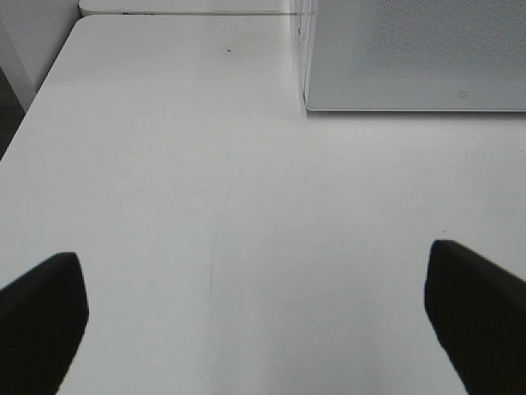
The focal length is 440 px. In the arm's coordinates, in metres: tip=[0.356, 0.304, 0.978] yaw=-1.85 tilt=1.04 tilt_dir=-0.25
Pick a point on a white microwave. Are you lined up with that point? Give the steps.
White microwave: pixel (382, 48)
Going straight down, the gripper lands: below the image
Error right in the image: about 0.129 m
Error up in the image: about 0.350 m
Image right, in the arm's axes = (cos(yaw), sin(yaw)) = (cos(-1.85), sin(-1.85)) = (-0.276, -0.961)
Image up, in the arm's axes = (-sin(yaw), cos(yaw)) = (0.961, -0.276)
Move = error right * image right + error up * image up = 0.129 * (-0.276, -0.961) + 0.350 * (0.961, -0.276) = (0.301, -0.221) m
Goal = tip + move = (0.356, 0.304) + (0.301, -0.221) = (0.657, 0.083) m
Distance to move = sqrt(0.301^2 + (-0.221)^2) = 0.373 m
Lined up (within 0.02 m)? 0.373 >= 0.02, so no
